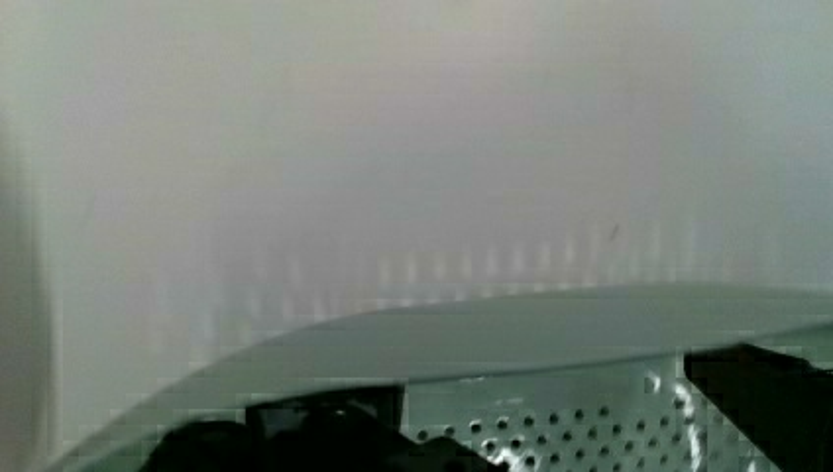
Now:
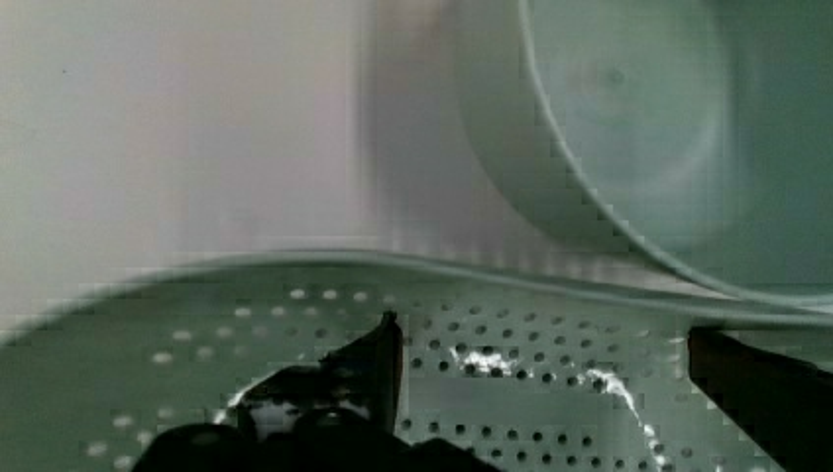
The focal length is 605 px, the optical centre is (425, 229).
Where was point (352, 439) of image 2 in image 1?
on the gripper
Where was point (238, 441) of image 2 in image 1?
on the gripper
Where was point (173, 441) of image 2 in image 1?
on the gripper
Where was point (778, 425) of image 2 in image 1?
on the gripper
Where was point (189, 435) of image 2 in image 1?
on the gripper
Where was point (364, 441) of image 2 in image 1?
on the gripper
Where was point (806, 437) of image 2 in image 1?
on the gripper
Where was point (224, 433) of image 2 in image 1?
on the gripper
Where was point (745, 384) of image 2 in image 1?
on the gripper
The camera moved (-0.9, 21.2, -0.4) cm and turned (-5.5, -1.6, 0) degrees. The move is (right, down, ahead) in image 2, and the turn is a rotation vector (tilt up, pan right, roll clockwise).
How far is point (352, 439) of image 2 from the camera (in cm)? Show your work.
Match in image 1: it moves with the camera, so can't triangulate
Depth: about 9.7 cm
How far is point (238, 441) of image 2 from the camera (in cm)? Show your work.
Match in image 1: it moves with the camera, so can't triangulate
Depth: about 9.6 cm
